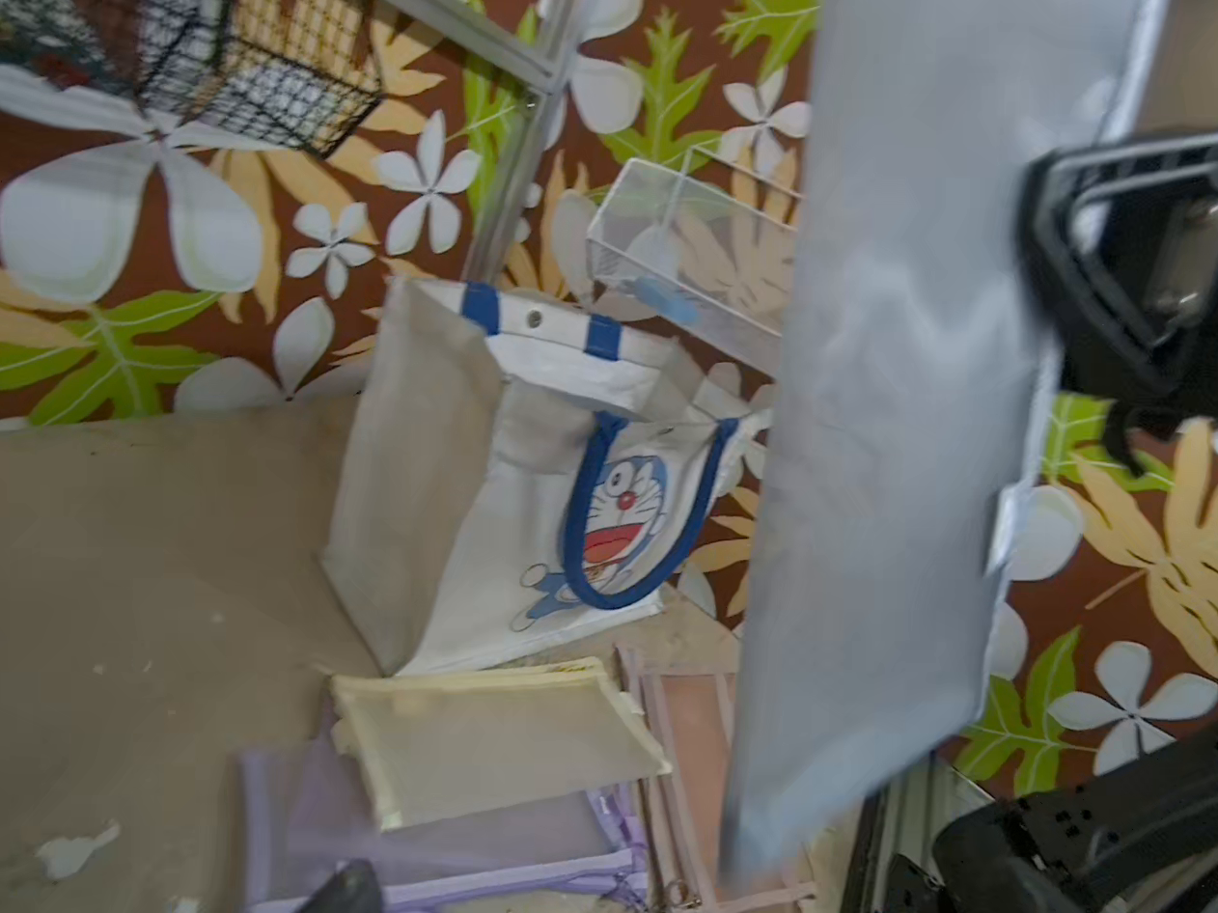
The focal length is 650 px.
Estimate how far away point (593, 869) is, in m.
0.42
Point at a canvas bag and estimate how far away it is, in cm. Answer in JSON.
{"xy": [538, 470], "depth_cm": 43.6}
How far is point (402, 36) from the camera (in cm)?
59.1
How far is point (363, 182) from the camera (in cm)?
64.3
